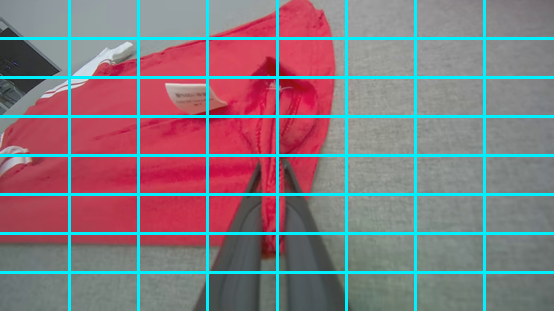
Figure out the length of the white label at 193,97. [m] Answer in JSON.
{"answer_m": 0.033}

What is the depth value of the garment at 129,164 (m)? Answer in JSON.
{"answer_m": 0.145}

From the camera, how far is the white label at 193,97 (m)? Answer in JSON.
{"answer_m": 0.140}

